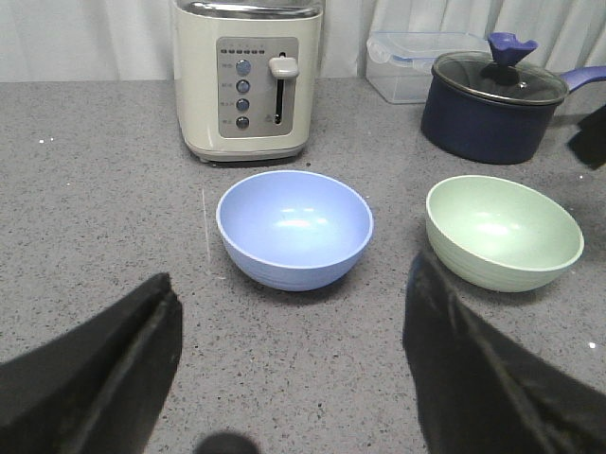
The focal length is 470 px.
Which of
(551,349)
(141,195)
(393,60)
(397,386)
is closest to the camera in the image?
(397,386)

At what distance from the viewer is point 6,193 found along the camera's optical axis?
18.68 inches

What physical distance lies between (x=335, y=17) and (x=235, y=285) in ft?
1.618

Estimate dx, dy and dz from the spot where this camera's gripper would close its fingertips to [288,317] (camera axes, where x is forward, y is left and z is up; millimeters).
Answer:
(263, 12, -56)

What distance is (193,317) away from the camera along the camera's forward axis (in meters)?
0.372

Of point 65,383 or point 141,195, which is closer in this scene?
point 65,383

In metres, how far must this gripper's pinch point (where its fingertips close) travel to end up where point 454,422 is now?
0.040

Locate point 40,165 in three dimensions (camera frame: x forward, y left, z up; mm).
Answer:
(518, 289, 47)

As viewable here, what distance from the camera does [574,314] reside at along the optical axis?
1.336ft

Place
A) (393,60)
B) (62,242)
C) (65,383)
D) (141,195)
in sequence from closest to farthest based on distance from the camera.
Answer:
(65,383)
(62,242)
(141,195)
(393,60)

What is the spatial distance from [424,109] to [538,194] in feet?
0.814

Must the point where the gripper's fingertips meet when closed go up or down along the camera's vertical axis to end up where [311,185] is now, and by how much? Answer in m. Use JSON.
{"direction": "up", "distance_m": 0.054}

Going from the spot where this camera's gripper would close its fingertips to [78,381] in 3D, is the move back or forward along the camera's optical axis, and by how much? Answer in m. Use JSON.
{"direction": "back", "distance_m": 0.052}

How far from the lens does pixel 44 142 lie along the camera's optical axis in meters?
0.555

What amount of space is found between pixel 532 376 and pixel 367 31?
2.471ft

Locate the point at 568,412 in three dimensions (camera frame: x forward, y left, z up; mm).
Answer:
(63, -36, -28)

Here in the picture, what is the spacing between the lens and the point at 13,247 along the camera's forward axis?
416 mm

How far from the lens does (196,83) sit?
0.478 meters

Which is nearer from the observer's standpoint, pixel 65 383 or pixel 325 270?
pixel 65 383

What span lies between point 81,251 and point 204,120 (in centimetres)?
18.0

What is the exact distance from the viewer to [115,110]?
0.634 metres

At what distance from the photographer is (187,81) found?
486 millimetres

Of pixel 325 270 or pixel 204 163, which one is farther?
pixel 204 163

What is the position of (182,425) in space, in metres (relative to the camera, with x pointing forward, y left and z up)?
(0.303, 0.078, -0.140)

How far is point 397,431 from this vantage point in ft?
1.023

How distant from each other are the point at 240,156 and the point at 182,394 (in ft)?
0.926

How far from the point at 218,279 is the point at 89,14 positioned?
462 millimetres
